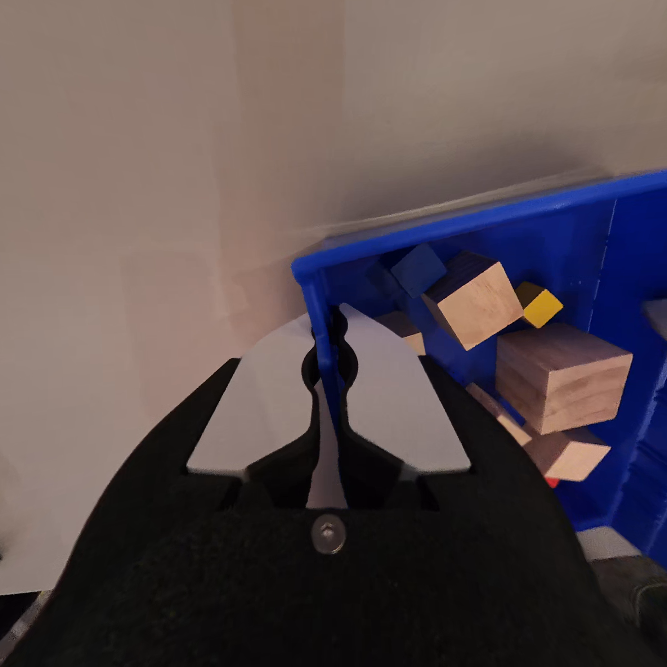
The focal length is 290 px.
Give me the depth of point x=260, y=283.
Point x=260, y=283 sits about 18.7 centimeters away.

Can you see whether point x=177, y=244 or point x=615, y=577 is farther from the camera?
Point x=615, y=577, it's more distant.

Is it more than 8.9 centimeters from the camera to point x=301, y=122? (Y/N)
Y

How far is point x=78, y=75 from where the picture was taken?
I'd estimate 13.7 centimeters.

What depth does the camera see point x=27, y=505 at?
I'd say 25.8 centimeters.

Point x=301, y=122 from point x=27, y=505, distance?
Approximately 38.3 centimeters.

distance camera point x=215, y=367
Depth: 21.0 centimeters.

